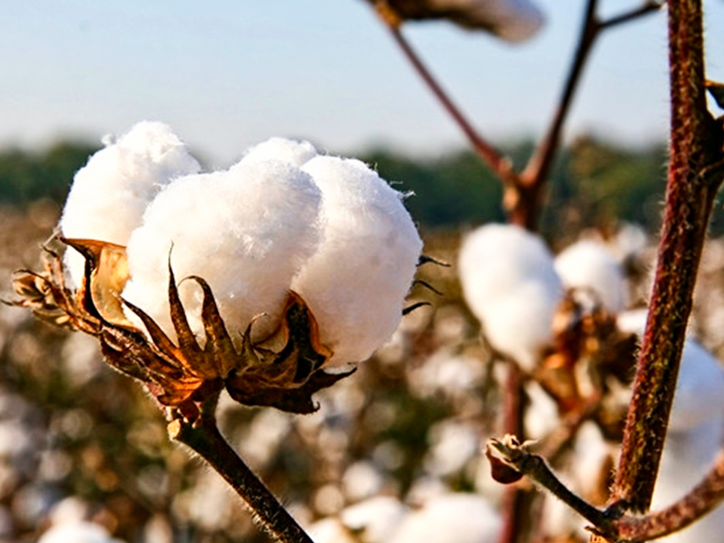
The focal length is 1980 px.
Q1. what's the real distance the brown dried bract @ (182, 356) to the spot at pixel (398, 244)
A1. 0.051 m.

Q2. what's the real distance the spot at pixel (408, 246) to the spot at pixel (219, 220)
A2. 0.042 m.

Q3. Along the viewing direction, how far away is the spot at pixel (398, 244)?
A3. 0.416 m.

Q4. how about the brown dried bract @ (182, 356), is it farther than 0.2 m from the camera
Answer yes or no.
A4. Yes.

Q5. Checking: how far is the spot at pixel (219, 220) from my camera right now?
A5. 0.404 m.

